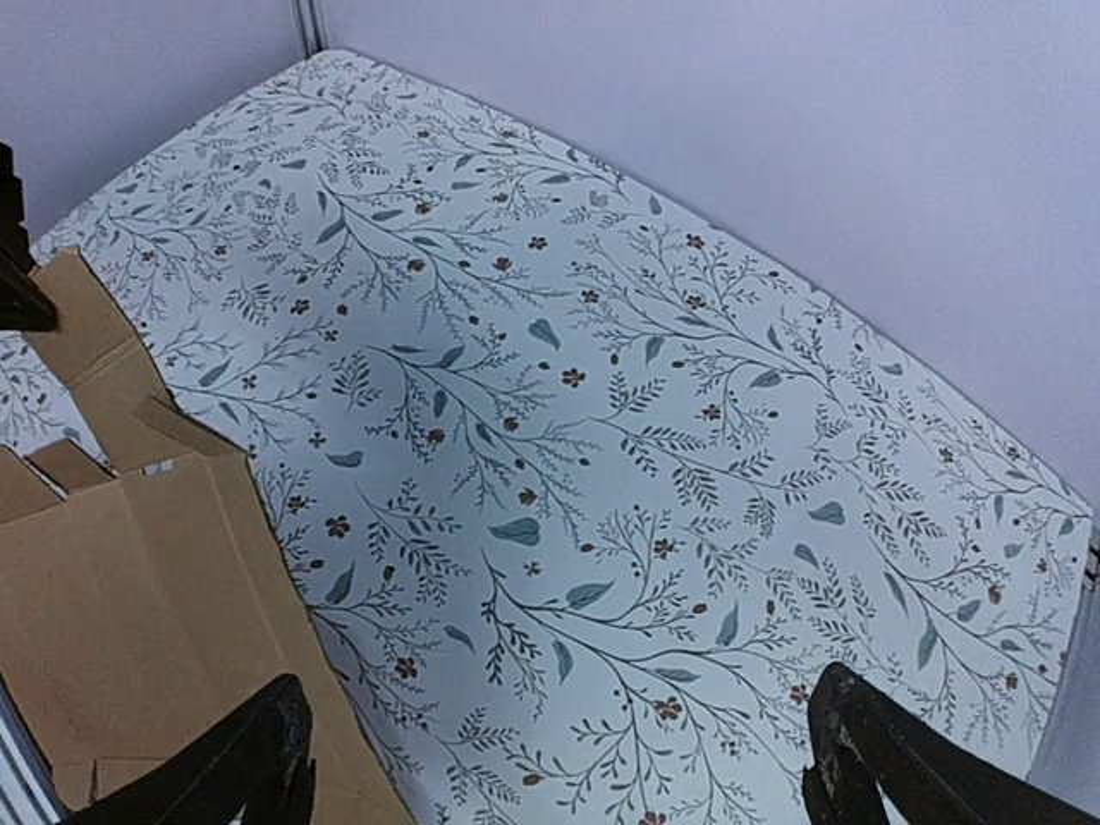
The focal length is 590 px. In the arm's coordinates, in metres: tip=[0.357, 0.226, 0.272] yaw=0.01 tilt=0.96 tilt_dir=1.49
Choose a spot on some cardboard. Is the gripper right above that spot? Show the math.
Cardboard: pixel (150, 602)
Where the gripper would land: (509, 714)
Gap right in the image ≈ -0.200 m
Gap up in the image ≈ 0.040 m
Image right, in the arm's axes = (cos(yaw), sin(yaw)) = (cos(0.01), sin(0.01)) = (1.000, 0.010)
Image up, in the arm's axes = (-sin(yaw), cos(yaw)) = (-0.010, 1.000)
Move = gap right × image right + gap up × image up = -0.200 × (1.000, 0.010) + 0.040 × (-0.010, 1.000) = (-0.200, 0.038) m
New position = tip + move = (0.357, 0.226) + (-0.200, 0.038) = (0.157, 0.264) m
Length of the move = √((-0.200)² + 0.038²) = 0.204 m
Lined up (within 0.02 m)? 0.204 ≥ 0.02, so no
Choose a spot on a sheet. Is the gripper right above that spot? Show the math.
Sheet: pixel (597, 480)
Where the gripper would land: (509, 714)
Gap right in the image ≈ 0.060 m
Gap up in the image ≈ 0.155 m
Image right, in the arm's axes = (cos(yaw), sin(yaw)) = (cos(0.01), sin(0.01)) = (1.000, 0.010)
Image up, in the arm's axes = (-sin(yaw), cos(yaw)) = (-0.010, 1.000)
Move = gap right × image right + gap up × image up = 0.060 × (1.000, 0.010) + 0.155 × (-0.010, 1.000) = (0.058, 0.156) m
New position = tip + move = (0.357, 0.226) + (0.058, 0.156) = (0.415, 0.382) m
Length of the move = √(0.058² + 0.156²) = 0.166 m
Lined up (within 0.02 m)? 0.166 ≥ 0.02, so no
